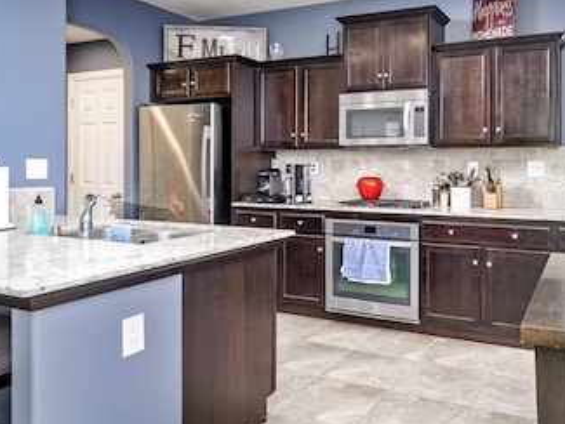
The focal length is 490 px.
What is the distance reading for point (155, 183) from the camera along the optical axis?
4885mm

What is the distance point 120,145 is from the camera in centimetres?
544

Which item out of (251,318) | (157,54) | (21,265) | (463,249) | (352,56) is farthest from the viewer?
(157,54)

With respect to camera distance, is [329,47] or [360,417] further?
[329,47]

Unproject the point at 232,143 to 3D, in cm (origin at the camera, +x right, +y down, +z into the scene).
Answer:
(-42, -64, 461)

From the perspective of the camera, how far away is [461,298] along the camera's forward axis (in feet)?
11.4

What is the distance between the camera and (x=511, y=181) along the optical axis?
148 inches

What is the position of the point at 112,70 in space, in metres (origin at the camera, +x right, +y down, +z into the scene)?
(-1.78, -1.57, 5.65)

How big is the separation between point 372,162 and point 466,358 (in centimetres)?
198

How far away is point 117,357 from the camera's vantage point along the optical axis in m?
1.81

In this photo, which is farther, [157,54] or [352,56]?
[157,54]

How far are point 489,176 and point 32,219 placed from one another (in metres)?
3.09

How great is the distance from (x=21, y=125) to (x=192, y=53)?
2.04 m

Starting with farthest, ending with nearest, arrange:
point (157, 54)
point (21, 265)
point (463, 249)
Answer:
point (157, 54) → point (463, 249) → point (21, 265)

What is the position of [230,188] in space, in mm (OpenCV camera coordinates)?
(-438, -236, 4704)

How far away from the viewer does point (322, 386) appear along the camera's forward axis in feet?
9.52

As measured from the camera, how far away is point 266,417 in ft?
8.44

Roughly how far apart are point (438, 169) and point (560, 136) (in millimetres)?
1042

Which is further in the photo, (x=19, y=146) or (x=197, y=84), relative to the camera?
(x=197, y=84)

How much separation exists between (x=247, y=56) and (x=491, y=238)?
9.93ft

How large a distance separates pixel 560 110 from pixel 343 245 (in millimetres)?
2046

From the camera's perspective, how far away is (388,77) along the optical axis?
3.91 meters

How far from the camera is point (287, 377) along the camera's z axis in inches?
120
